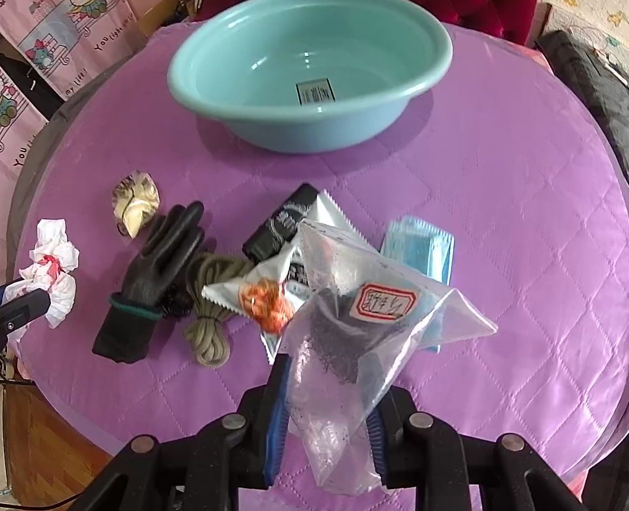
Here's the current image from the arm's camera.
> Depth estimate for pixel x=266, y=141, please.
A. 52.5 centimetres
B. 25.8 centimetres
B
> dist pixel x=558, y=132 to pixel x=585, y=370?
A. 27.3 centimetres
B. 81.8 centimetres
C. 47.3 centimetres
A
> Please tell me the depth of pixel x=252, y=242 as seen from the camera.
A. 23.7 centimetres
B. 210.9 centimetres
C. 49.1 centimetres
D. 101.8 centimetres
A
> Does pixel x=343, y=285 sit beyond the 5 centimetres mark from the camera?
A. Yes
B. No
A
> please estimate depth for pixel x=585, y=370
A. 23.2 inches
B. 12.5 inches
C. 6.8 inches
C
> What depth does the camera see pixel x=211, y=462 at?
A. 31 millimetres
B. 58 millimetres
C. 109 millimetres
B
